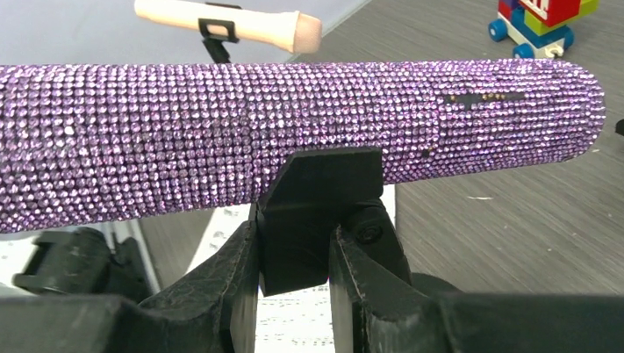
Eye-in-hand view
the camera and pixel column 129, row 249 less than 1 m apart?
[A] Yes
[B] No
A
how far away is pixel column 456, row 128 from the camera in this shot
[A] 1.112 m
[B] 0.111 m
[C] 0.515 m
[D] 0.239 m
B
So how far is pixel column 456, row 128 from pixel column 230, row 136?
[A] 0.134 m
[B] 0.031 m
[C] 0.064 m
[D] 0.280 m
C
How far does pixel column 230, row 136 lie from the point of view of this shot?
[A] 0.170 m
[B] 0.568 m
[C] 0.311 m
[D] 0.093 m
D
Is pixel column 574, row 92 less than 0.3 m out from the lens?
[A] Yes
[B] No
A
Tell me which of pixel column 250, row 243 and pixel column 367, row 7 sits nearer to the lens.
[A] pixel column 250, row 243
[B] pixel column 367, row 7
A
